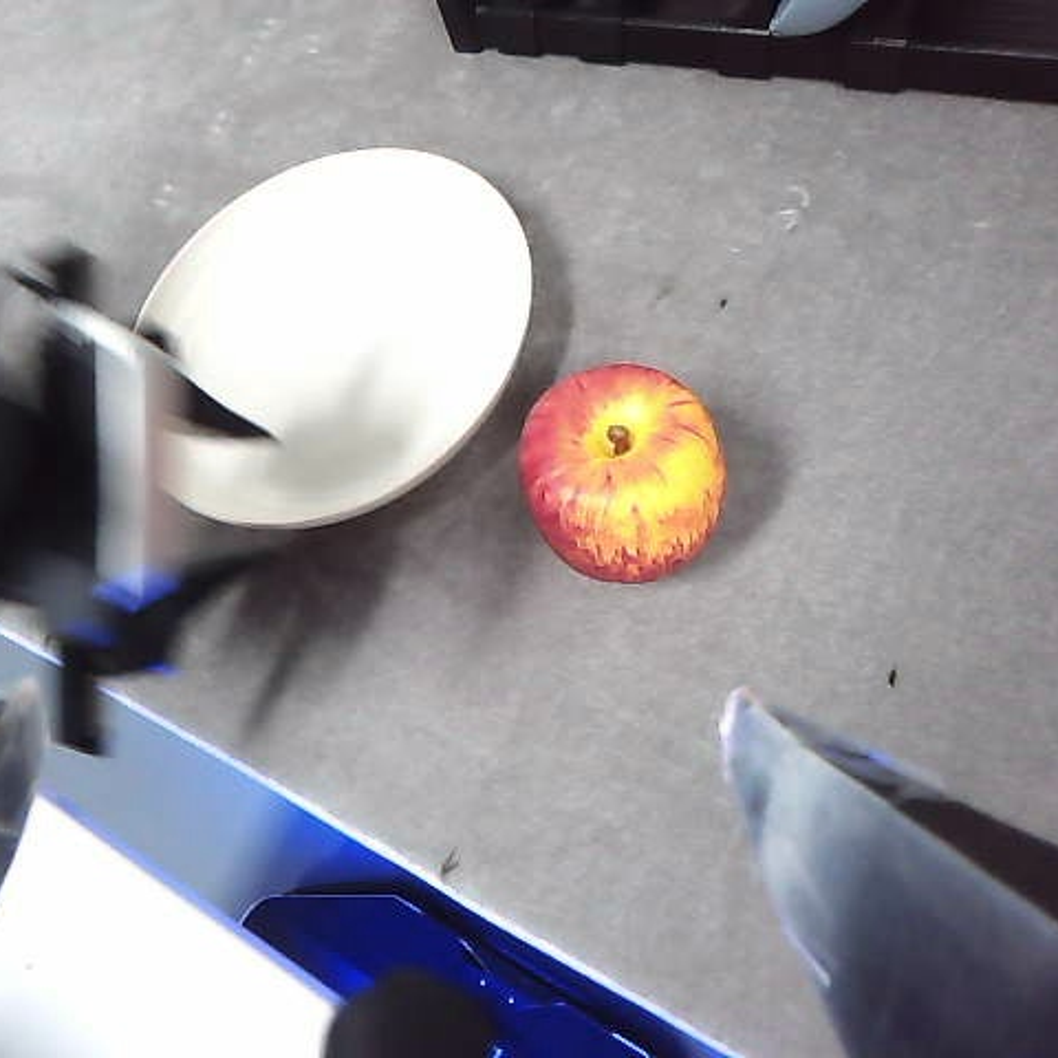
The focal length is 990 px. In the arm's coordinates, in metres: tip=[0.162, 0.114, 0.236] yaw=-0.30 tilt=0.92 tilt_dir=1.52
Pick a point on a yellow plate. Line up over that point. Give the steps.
Yellow plate: pixel (355, 289)
Where the gripper would land: (606, 933)
Error right in the picture ≈ -0.090 m
Error up in the picture ≈ 0.294 m
Picture right, in the arm's axes = (cos(yaw), sin(yaw)) = (cos(-0.30), sin(-0.30)) = (0.955, -0.296)
Picture up, in the arm's axes = (-sin(yaw), cos(yaw)) = (0.296, 0.955)
Move = error right · picture right + error up · picture up = -0.090 · (0.955, -0.296) + 0.294 · (0.296, 0.955) = (0.001, 0.307) m
New position = tip + move = (0.162, 0.114) + (0.001, 0.307) = (0.163, 0.421) m
Distance to move = √(0.001² + 0.307²) = 0.307 m
Lined up to begin with (within 0.02 m)? 0.307 ≥ 0.02, so no
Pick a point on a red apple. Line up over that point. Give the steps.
Red apple: pixel (622, 468)
Where the gripper would land: (606, 933)
Error right in the picture ≈ 0.028 m
Error up in the picture ≈ 0.131 m
Picture right, in the arm's axes = (cos(yaw), sin(yaw)) = (cos(-0.30), sin(-0.30)) = (0.955, -0.296)
Picture up, in the arm's axes = (-sin(yaw), cos(yaw)) = (0.296, 0.955)
Move = error right · picture right + error up · picture up = 0.028 · (0.955, -0.296) + 0.131 · (0.296, 0.955) = (0.066, 0.117) m
New position = tip + move = (0.162, 0.114) + (0.066, 0.117) = (0.228, 0.231) m
Distance to move = √(0.066² + 0.117²) = 0.134 m
Lined up to begin with (within 0.02 m)? 0.134 ≥ 0.02, so no
